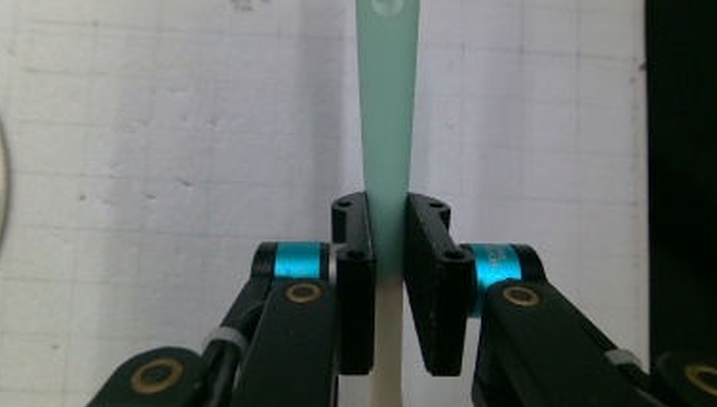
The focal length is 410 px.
- depth of the spot at (352, 175)
Measure in centimetres.
- 15.8 cm
- What's the range from the camera to the spot at (219, 103) (centimetres)?
- 15.7 cm
- what is distance of the spot at (636, 225) to the camera
Measure in centimetres.
- 16.3 cm
